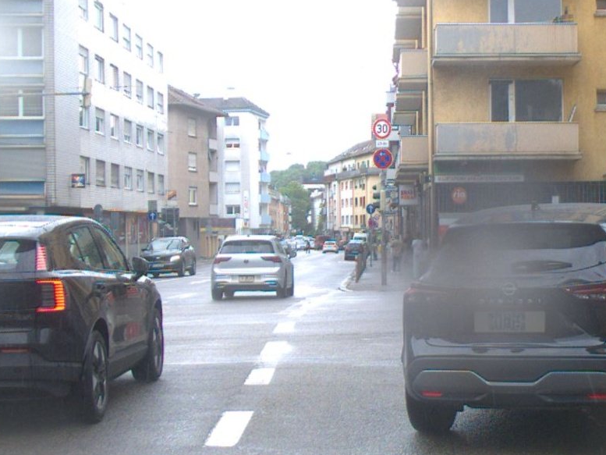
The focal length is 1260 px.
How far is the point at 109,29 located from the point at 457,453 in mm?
69073

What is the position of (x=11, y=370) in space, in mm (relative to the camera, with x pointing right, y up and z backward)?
(-1985, -931, -8833)

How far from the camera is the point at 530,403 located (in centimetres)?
793

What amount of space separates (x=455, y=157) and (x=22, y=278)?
29820 millimetres

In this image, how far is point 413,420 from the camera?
8154 millimetres

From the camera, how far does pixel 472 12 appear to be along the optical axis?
3915 centimetres

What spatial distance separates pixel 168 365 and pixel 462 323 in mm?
6459

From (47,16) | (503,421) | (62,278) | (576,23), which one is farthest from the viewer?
(47,16)

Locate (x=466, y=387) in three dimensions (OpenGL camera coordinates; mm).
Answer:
(1057, -988, -8111)

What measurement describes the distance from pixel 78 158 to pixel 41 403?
194 feet

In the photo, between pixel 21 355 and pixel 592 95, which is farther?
pixel 592 95

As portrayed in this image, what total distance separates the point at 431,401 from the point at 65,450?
2.51 meters

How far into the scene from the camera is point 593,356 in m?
7.81

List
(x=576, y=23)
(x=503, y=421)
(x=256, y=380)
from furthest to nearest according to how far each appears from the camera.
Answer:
(x=576, y=23)
(x=256, y=380)
(x=503, y=421)

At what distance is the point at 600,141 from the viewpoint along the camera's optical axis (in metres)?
38.9

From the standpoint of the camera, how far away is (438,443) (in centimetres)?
826

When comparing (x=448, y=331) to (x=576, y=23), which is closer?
(x=448, y=331)

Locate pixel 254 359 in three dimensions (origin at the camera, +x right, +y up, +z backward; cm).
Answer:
(-53, -140, -1416)

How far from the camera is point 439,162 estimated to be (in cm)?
3918

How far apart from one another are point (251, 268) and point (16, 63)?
37170mm

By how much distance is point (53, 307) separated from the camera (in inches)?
356

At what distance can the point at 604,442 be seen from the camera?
7.84 meters

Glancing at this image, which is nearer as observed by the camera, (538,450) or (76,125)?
(538,450)
